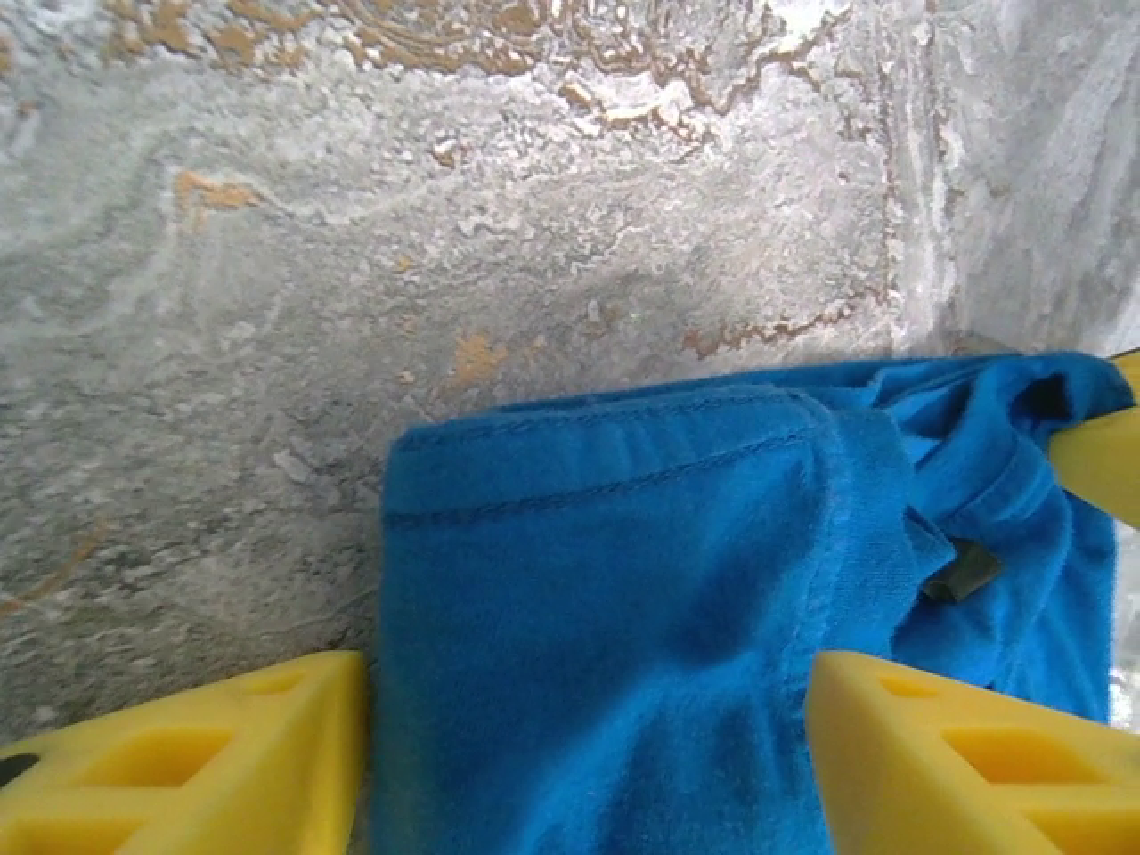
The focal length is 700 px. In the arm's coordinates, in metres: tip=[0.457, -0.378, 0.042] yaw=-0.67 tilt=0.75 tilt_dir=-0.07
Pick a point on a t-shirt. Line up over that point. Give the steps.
T-shirt: at (606, 588)
Spot straight below the gripper: (588, 691)
Error right in the image ≈ -0.002 m
Error up in the image ≈ 0.015 m
Image right, in the arm's axes = (cos(yaw), sin(yaw)) = (cos(-0.67), sin(-0.67)) = (0.784, -0.621)
Image up, in the arm's axes = (-sin(yaw), cos(yaw)) = (0.621, 0.784)
Move = error right * image right + error up * image up = -0.002 * (0.784, -0.621) + 0.015 * (0.621, 0.784) = (0.008, 0.013) m
New position = tip + move = (0.457, -0.378) + (0.008, 0.013) = (0.465, -0.365) m
Length of the move = sqrt(0.008^2 + 0.013^2) = 0.015 m
Lined up already (within 0.02 m)? 0.015 < 0.02, so yes
